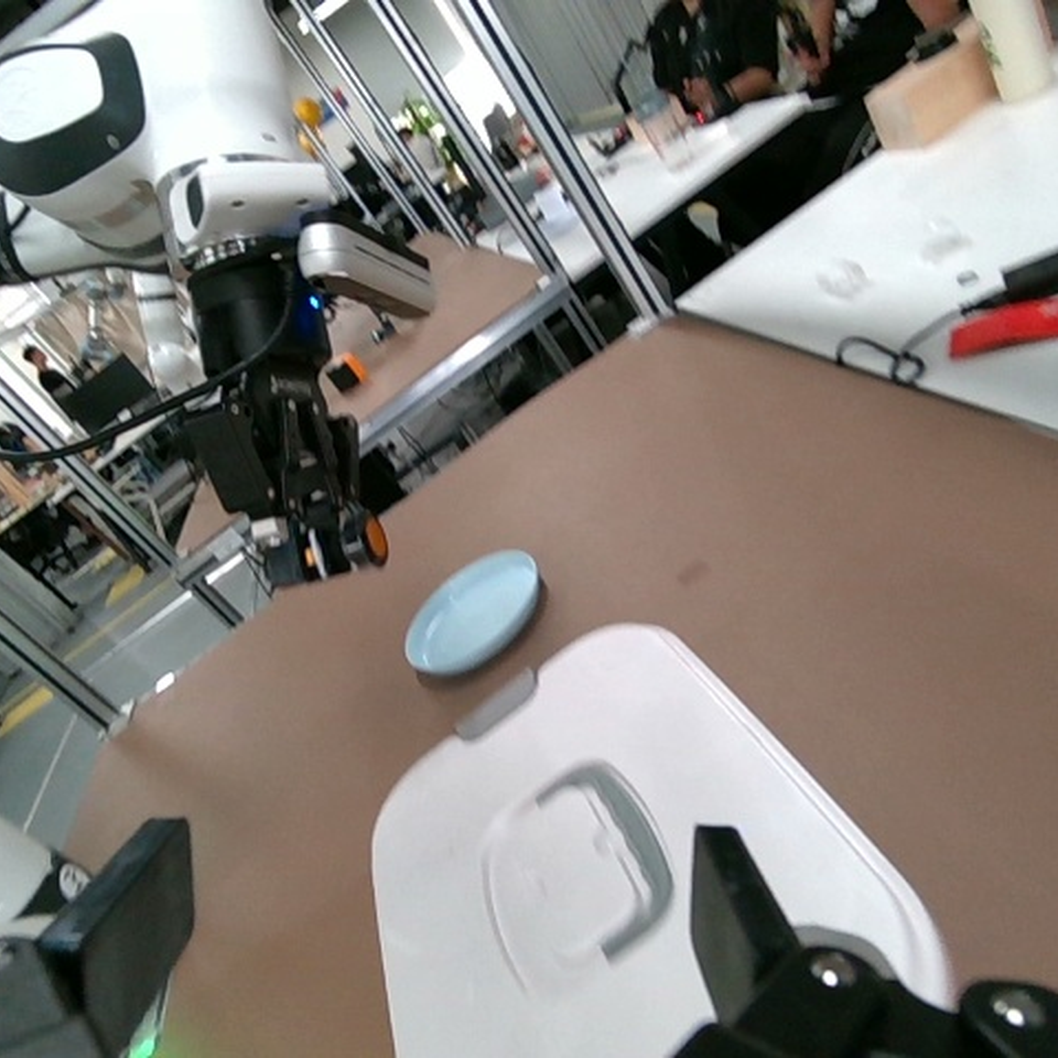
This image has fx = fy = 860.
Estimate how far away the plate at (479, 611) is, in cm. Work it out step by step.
True size ~ 18.4 cm
Opposite edges: (420, 670), (532, 558)
Size in pixels = sqrt((532 - 420)**2 + (670 - 558)**2) = 158 px
Distance from the camera = focal length * true size / size in pixels = 860 * 18.4 / 158 = 100.2 cm
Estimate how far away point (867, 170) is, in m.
1.365
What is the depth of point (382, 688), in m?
1.015
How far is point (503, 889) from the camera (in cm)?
44.6
